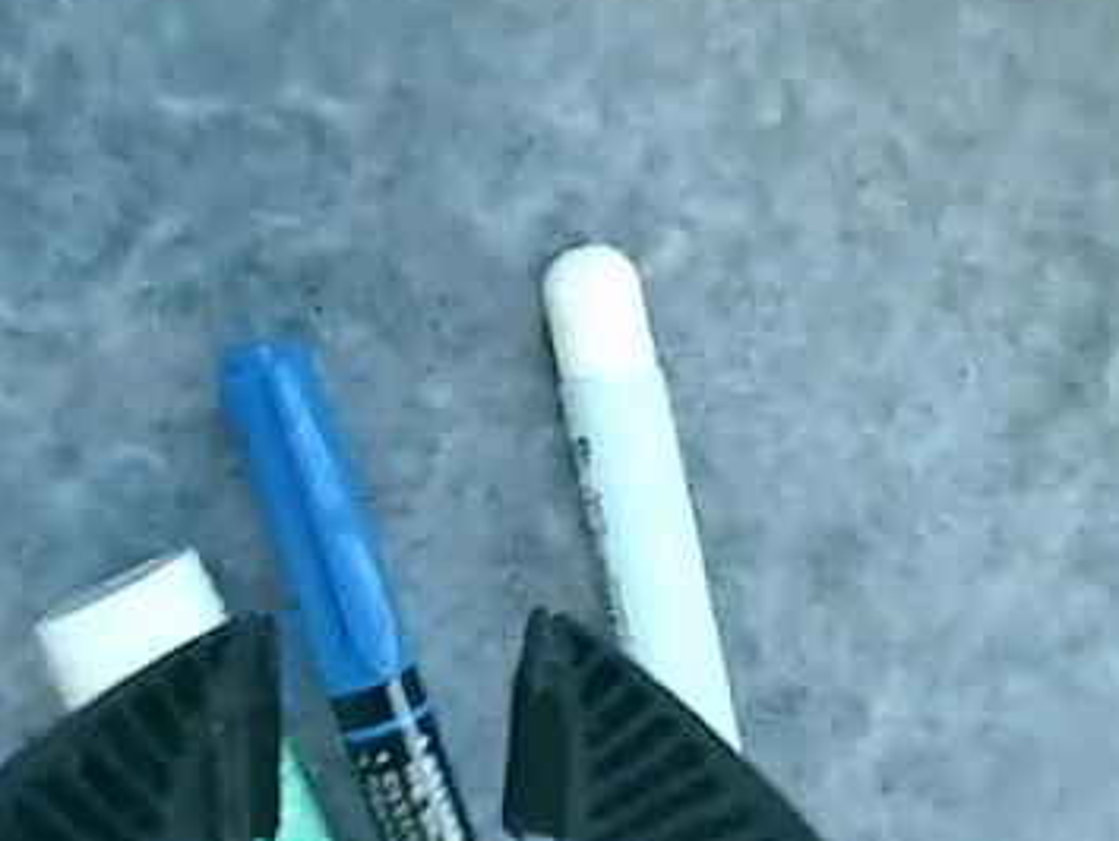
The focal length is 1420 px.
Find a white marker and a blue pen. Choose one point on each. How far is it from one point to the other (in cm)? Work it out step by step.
White marker: pixel (614, 406), depth: about 16.5 cm
Blue pen: pixel (276, 406), depth: about 16.1 cm
Gap across the image: about 3.9 cm
Depth gap = 16.5 - 16.1 = 0.4 cm
Distance = sqrt(gap across the image^2 + depth gap^2) = sqrt(3.9^2 + 0.4^2) = 3.9 cm
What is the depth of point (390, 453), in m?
0.171
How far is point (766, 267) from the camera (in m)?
0.174
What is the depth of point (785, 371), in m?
0.174
